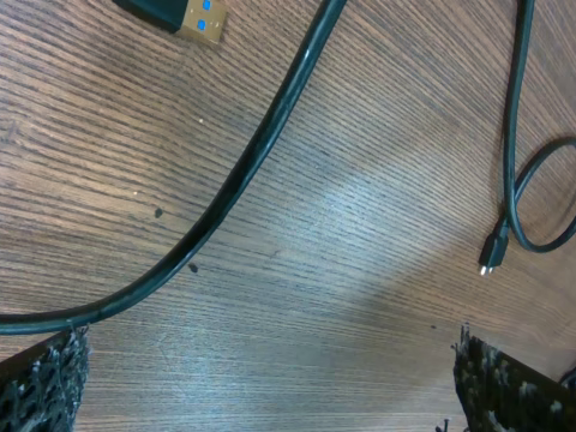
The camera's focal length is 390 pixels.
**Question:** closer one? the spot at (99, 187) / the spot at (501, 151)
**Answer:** The spot at (99, 187) is the nearer one.

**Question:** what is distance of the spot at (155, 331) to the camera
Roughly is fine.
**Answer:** The spot at (155, 331) sits about 16 cm away.

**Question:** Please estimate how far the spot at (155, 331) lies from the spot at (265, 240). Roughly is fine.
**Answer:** They're about 6 cm apart.

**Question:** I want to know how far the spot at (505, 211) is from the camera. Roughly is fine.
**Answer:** Estimated at 24 cm.

